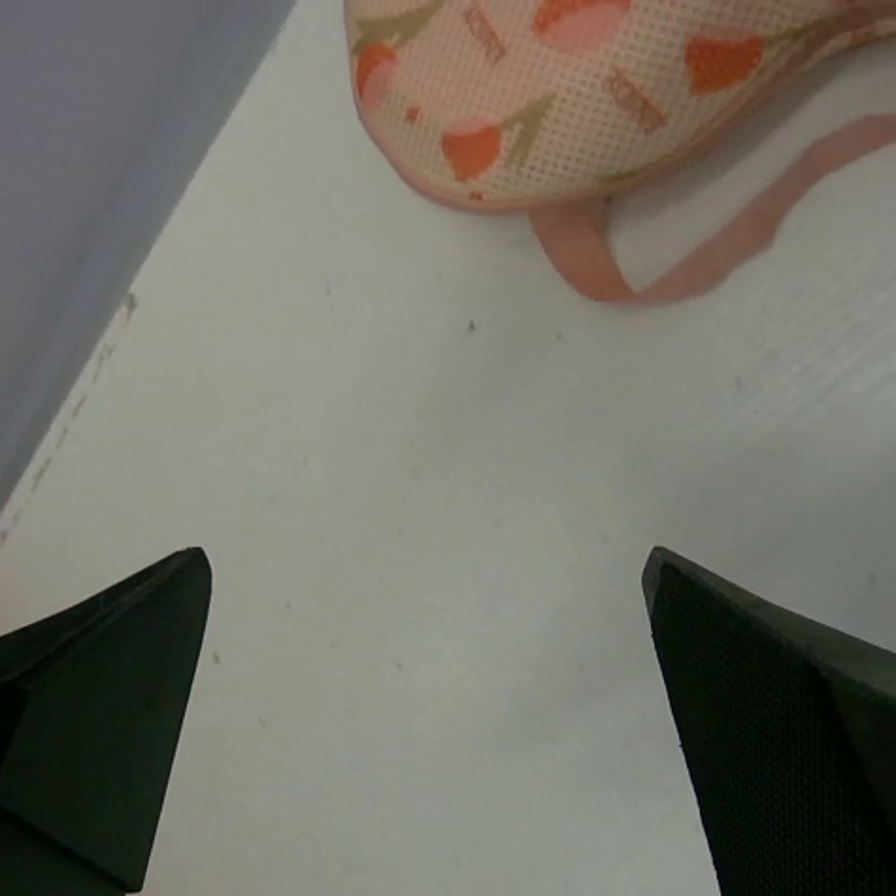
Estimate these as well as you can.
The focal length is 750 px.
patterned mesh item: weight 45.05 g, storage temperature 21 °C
**fingertips to the point near (563, 85), forward component along the approach axis only? I need it in centimetres. Just the number.**
16.6

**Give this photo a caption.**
Gripper near a patterned mesh item

**what sideways move puts the gripper in line with the point near (563, 85)? I need it in centimetres. Just the number. Use signs: + is right.**
4.5

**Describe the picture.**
A pale, speckled surface holds a pink and orange patterned mesh item with a ribbon-like strap, with two dark gripper fingers at the lower edges and a grey-blue area at the upper left.

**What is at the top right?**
A patterned mesh fabric item with a pink strap

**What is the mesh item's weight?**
45.05 g

